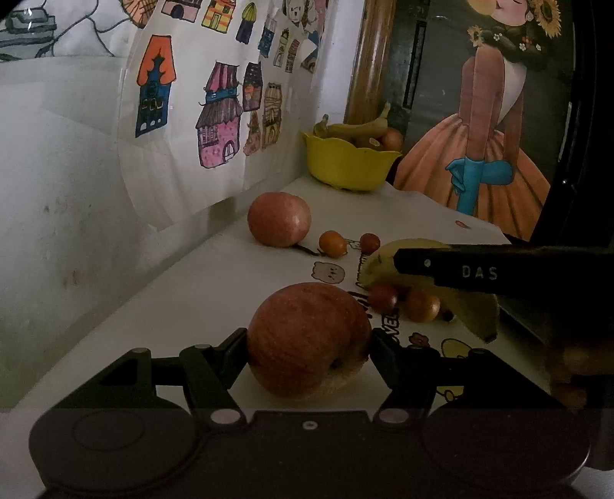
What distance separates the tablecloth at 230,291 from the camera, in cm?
I'd estimate 22.7 cm.
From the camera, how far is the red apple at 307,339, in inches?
That's 4.5 in.
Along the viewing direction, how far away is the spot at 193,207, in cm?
I'd say 23.7 cm.
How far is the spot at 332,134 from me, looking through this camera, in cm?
That's 54.7 cm.
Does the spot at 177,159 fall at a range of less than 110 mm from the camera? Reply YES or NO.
NO
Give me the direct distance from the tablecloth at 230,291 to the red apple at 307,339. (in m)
Straight line: 0.128 m.
